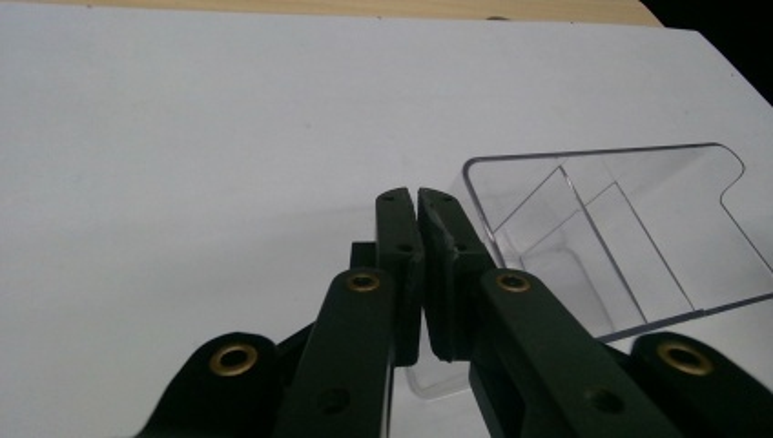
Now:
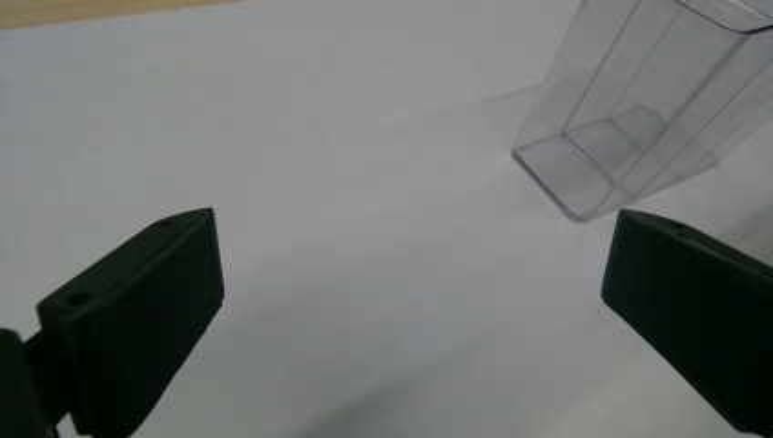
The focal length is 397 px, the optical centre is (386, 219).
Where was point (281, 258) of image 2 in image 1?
[58, 380]
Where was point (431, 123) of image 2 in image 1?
[316, 223]
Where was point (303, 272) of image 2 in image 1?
[75, 405]
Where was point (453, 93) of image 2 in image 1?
[360, 186]
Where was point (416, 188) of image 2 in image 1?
[258, 312]
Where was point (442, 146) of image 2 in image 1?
[314, 258]
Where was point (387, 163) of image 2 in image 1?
[240, 270]
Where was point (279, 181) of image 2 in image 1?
[104, 272]
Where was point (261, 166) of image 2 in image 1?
[91, 248]
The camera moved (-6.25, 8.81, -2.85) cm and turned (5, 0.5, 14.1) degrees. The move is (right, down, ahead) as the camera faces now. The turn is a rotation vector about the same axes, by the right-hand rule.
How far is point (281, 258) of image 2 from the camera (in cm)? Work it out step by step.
Match in image 1: (58, 380)
Lens distortion: small
Without the rotation = (58, 380) rotated by (-5, -0.5, -14.1) degrees = (92, 504)
Shift in y = 504 - 258 = 246 px
Pixels from centre = 504 - 219 = 285 px
Depth = (focal length * move down - pixels from centre * move ahead) / shift = (397 * 8.81 - 285 * (-2.85)) / 246 = (3497.57 - (-812.25)) / 246 = 4309.82 / 246 = 17.5 cm
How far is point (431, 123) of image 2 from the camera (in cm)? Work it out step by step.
Match in image 1: (316, 223)
Lens distortion: small
Without the rotation = (316, 223) rotated by (-5, -0.5, -14.1) degrees = (319, 275)
Shift in y = 275 - 123 = 152 px
Pixels from centre = 275 - 219 = 56 px
Depth = (focal length * move down - pixels from centre * move ahead) / shift = (397 * 8.81 - 56 * (-2.85)) / 152 = (3497.57 - (-159.6)) / 152 = 3657.17 / 152 = 24.1 cm
